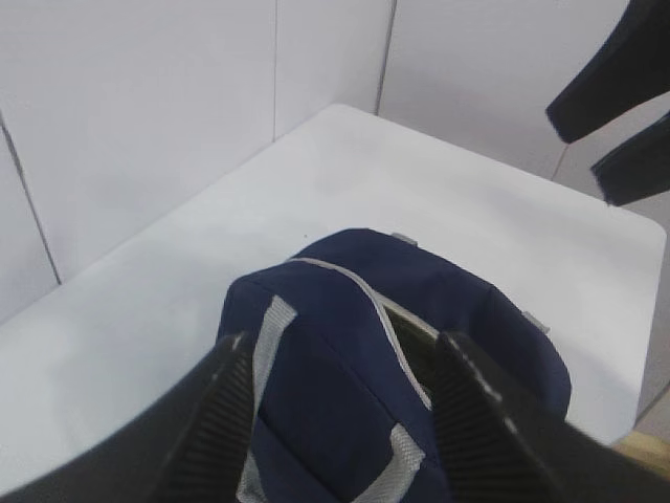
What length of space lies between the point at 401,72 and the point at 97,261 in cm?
72.8

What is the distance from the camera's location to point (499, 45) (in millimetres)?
917

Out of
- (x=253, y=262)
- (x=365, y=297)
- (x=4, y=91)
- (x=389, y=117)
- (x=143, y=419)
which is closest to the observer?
(x=143, y=419)

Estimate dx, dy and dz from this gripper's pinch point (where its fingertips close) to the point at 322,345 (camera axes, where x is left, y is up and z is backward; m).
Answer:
(0.008, -0.022, -0.132)

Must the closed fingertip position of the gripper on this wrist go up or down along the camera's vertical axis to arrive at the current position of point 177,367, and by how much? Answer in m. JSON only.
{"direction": "down", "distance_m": 0.087}

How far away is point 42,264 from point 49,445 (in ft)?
0.648

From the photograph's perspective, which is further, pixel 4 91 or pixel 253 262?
pixel 253 262

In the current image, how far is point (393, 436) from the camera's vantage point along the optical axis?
0.233 meters

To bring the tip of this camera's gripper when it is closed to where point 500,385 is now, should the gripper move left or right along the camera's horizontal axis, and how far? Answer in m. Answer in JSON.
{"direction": "right", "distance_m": 0.027}

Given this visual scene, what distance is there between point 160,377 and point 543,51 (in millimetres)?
796

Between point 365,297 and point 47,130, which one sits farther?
point 47,130

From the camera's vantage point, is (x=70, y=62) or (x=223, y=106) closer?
(x=70, y=62)

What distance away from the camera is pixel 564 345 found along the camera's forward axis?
556 mm

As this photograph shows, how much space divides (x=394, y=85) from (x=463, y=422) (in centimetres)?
103.6

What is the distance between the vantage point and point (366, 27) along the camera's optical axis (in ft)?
3.136

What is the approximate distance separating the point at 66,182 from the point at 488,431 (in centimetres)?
54.3

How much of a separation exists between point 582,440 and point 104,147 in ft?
1.861

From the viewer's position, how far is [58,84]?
1.570 ft

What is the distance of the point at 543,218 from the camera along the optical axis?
0.711m

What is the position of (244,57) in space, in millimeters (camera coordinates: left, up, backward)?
(122, 237, -691)

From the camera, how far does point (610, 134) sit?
2.872 ft

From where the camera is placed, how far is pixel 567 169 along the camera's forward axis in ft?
2.756

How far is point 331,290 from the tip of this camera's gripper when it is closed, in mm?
161

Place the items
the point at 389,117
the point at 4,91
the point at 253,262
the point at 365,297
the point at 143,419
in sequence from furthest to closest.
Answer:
the point at 389,117
the point at 253,262
the point at 4,91
the point at 365,297
the point at 143,419

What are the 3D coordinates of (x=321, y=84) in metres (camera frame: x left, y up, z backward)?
(0.023, 0.256, -0.880)

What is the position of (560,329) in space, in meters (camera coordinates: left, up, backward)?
(-0.248, -0.104, -0.571)

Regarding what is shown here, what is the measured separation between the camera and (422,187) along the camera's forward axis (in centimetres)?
71.8
